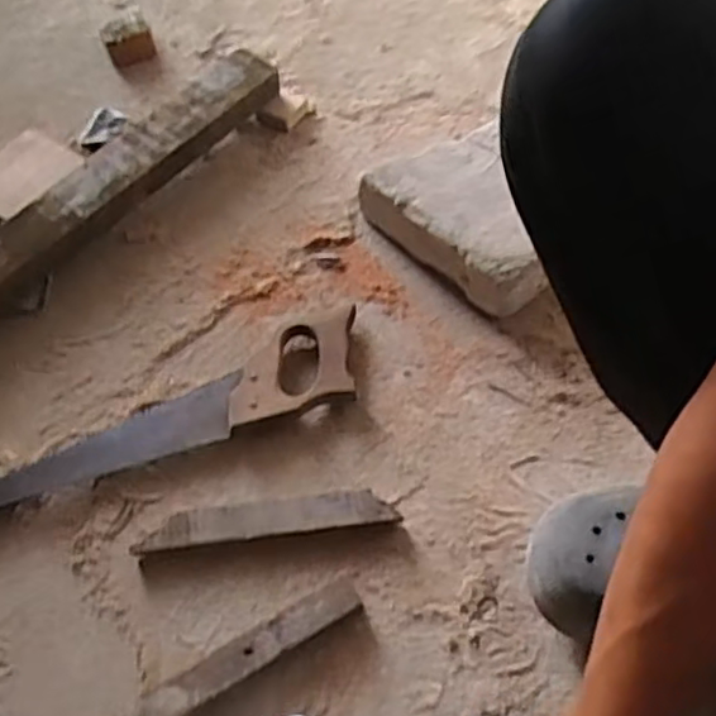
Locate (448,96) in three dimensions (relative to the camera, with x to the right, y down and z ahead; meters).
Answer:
(0.105, -0.304, 0.920)

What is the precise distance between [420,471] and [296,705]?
20.8 centimetres

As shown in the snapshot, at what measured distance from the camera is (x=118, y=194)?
789mm

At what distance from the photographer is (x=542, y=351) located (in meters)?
0.739

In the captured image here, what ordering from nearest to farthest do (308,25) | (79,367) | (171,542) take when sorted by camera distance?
(171,542) < (79,367) < (308,25)

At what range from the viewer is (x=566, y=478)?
2.213ft

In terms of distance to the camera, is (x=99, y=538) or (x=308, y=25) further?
(x=308, y=25)

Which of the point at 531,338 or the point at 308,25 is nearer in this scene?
the point at 531,338

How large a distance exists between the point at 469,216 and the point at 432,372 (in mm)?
149

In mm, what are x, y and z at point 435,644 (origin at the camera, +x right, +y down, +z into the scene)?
(58, 216, 609)

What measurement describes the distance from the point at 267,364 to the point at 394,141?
1.095ft

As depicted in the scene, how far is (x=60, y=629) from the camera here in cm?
62.2

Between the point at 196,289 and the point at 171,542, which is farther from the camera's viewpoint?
the point at 196,289

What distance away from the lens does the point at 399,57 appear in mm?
960

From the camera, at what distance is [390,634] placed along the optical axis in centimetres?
61.5

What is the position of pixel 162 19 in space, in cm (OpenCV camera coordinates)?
(-25.3, -43.9, 100.8)

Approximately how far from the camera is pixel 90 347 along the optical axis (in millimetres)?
758

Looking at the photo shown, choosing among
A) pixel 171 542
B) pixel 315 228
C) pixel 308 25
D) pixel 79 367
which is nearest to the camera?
pixel 171 542

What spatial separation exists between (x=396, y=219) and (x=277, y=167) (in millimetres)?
187

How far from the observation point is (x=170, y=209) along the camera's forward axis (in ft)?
2.769

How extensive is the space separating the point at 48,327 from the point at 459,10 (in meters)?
0.650

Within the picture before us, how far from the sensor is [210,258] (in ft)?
2.644

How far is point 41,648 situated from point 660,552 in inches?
19.09
